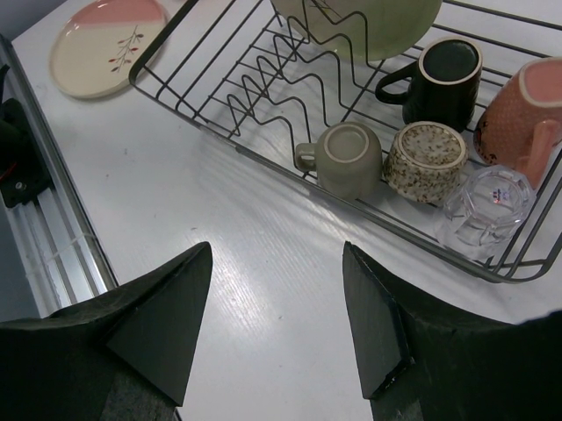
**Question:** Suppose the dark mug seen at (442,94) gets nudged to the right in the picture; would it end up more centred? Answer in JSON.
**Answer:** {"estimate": "no"}

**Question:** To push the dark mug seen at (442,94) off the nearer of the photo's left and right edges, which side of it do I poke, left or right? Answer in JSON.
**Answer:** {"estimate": "left"}

